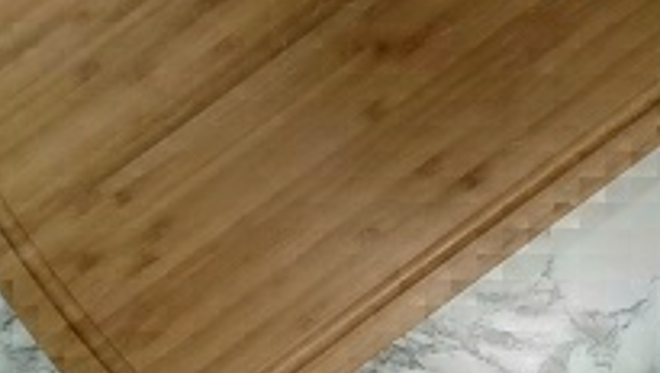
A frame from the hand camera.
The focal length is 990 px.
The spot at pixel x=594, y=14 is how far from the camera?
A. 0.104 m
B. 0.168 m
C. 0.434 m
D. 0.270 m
C

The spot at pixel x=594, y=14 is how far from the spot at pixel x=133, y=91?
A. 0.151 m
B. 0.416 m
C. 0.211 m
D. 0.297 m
C

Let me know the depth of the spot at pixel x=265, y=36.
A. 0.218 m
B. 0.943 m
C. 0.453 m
C

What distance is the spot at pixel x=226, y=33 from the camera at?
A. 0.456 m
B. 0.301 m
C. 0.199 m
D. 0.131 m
A

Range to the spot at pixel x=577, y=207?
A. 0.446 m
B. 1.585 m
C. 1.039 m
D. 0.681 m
A

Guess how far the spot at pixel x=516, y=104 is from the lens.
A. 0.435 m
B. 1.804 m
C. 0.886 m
A

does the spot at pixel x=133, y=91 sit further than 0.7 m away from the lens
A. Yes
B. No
B

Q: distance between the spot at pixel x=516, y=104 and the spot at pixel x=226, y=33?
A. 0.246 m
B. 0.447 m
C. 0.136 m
C

